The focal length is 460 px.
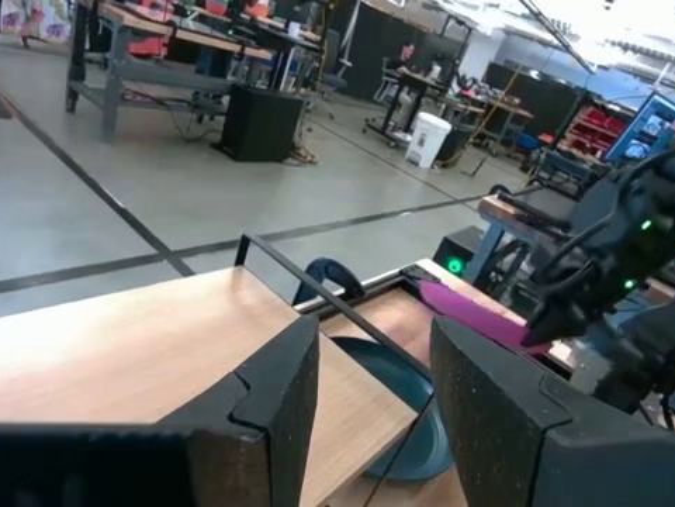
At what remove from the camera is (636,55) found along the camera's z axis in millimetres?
4769

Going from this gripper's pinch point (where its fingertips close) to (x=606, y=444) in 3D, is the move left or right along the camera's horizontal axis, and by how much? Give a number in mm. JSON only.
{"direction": "right", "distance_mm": 19}

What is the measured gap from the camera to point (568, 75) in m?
5.23

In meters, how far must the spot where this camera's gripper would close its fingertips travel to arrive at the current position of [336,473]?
0.18

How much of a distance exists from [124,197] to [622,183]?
2872 millimetres

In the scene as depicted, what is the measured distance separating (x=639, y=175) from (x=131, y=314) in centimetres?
45.7

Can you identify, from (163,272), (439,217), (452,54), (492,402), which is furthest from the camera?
(452,54)

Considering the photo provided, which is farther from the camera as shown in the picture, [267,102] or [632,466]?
[267,102]

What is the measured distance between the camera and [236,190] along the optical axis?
3473 millimetres

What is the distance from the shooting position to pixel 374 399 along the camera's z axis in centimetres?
31.4

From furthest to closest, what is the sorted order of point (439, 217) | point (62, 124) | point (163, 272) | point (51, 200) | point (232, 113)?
point (439, 217)
point (232, 113)
point (62, 124)
point (51, 200)
point (163, 272)

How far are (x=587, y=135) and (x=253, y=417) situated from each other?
5386mm

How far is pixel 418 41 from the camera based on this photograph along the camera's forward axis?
5.80 m

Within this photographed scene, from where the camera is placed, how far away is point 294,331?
0.09 meters

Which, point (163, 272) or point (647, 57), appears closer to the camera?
point (163, 272)

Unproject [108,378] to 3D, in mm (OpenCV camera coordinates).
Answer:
(-130, 71, 256)

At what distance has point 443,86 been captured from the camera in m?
5.63

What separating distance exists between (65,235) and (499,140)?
498.6cm

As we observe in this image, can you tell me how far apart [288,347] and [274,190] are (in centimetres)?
370.9

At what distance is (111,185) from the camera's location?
2.90 m

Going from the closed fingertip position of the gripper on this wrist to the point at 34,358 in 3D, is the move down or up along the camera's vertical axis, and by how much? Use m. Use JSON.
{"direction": "down", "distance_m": 0.039}

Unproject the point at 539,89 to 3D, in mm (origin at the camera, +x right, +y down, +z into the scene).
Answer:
(2401, -1950, 5405)

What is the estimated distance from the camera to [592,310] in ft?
1.57

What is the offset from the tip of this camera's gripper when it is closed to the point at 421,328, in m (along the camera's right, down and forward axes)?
(0.121, 0.098, 0.607)

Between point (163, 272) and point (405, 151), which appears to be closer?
point (163, 272)

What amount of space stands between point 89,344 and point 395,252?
3229 mm

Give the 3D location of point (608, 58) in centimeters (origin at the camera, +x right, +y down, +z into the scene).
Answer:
(294.1, -211.6, 491.6)
